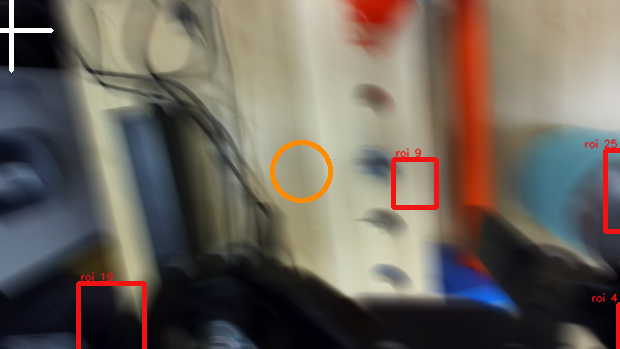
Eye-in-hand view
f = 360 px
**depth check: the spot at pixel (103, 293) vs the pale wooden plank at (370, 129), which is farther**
The spot at pixel (103, 293).

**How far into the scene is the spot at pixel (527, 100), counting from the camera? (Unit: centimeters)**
Roughly 31.0 cm.

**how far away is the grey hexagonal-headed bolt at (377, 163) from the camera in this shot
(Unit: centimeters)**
Roughly 22.2 cm.

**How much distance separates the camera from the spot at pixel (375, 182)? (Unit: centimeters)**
Roughly 22.6 cm.

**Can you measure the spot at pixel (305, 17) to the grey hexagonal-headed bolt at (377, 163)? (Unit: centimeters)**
Roughly 9.8 cm.

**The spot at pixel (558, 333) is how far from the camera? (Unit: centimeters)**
Roughly 7.5 cm.

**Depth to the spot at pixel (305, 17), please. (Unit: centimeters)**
Roughly 21.1 cm.

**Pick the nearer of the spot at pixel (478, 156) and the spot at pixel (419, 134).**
The spot at pixel (419, 134).

